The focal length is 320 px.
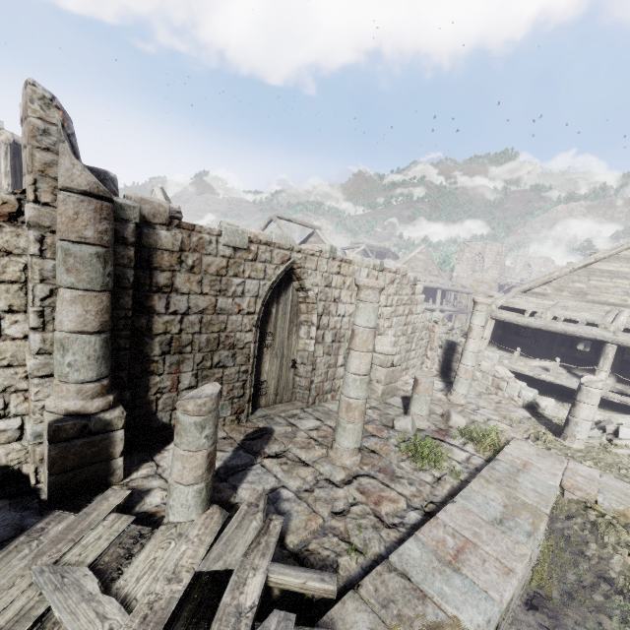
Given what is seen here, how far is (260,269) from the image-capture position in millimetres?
7391

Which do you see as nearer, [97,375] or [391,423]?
[97,375]

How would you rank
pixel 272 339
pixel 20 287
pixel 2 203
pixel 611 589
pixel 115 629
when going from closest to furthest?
pixel 115 629
pixel 2 203
pixel 20 287
pixel 611 589
pixel 272 339

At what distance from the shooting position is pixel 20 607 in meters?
3.08

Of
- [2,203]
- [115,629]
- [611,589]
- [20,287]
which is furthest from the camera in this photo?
[611,589]

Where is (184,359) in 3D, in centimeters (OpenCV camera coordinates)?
(-272, 93, 656)

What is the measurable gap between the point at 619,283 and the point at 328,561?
677 inches

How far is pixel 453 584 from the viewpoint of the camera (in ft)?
13.3

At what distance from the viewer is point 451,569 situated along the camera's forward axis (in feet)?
14.0

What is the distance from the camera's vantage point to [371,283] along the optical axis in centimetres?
624

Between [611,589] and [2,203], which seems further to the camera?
[611,589]

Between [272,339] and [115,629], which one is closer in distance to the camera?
[115,629]

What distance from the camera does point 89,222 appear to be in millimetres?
4453

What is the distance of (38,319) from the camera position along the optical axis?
14.9ft

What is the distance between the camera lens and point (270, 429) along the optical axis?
7777 mm

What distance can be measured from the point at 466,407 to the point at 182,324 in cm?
1032

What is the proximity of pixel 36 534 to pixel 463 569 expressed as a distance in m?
5.57

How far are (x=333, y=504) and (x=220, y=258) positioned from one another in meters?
5.20

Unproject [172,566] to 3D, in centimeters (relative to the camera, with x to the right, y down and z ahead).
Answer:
(-163, 288, 361)

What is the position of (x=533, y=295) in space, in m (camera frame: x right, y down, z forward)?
(11.27, -0.99, 16.28)

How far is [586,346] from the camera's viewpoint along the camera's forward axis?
1012 inches

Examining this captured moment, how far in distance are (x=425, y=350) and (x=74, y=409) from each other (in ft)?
44.3

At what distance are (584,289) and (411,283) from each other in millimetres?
9441
